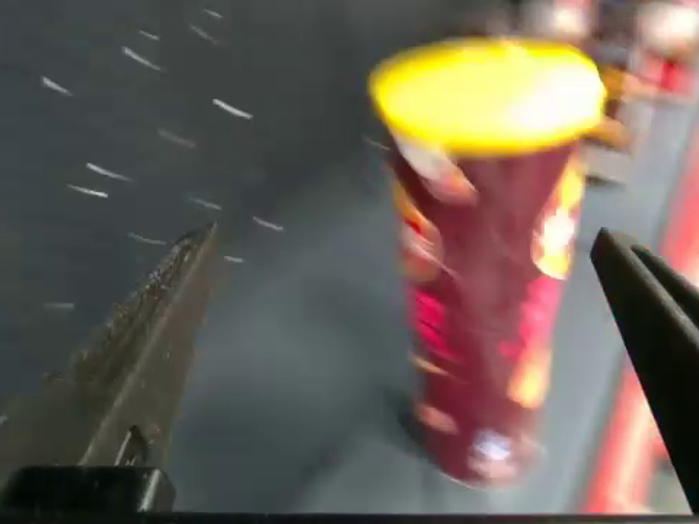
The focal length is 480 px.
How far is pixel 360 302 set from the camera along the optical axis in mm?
365

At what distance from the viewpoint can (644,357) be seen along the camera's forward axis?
0.102 meters

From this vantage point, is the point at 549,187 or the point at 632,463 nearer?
the point at 549,187

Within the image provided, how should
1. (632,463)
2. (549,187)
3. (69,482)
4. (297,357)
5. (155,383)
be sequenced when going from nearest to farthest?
(69,482)
(155,383)
(549,187)
(632,463)
(297,357)

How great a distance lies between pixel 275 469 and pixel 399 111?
0.203 meters

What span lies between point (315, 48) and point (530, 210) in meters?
0.245

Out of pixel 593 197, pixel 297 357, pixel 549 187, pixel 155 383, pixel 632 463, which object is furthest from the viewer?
pixel 593 197

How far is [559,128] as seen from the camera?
159 millimetres

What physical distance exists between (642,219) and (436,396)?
28.8 cm

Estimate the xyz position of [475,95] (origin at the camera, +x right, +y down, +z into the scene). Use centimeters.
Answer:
(4.6, -6.1, 17.3)

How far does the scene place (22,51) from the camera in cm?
21.9

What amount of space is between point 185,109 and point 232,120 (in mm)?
35

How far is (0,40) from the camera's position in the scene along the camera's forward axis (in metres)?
0.212

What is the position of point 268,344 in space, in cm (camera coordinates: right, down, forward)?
(-5.7, 5.9, 34.2)

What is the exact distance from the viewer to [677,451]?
89mm

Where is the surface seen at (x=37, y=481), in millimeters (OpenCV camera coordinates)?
(-41, 29, 64)

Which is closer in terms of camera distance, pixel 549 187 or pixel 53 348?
pixel 549 187

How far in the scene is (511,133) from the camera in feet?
0.511

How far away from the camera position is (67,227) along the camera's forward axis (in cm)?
26.1

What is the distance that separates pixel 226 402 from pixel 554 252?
0.219 m

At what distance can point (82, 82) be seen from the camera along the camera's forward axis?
24.2 centimetres

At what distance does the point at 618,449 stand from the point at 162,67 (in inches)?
12.86

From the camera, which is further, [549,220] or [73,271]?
[73,271]
